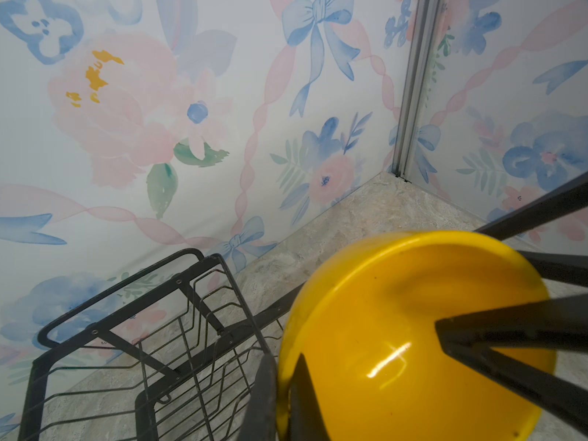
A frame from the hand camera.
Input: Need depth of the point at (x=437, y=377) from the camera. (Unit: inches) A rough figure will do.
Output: 5 in
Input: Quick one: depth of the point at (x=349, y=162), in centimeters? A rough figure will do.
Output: 62 cm
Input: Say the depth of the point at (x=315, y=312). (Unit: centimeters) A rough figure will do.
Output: 8 cm
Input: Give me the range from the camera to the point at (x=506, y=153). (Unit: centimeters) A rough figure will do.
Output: 53 cm
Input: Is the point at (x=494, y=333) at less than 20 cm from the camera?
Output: yes
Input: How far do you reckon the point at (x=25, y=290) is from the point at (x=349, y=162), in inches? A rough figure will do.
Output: 25 in
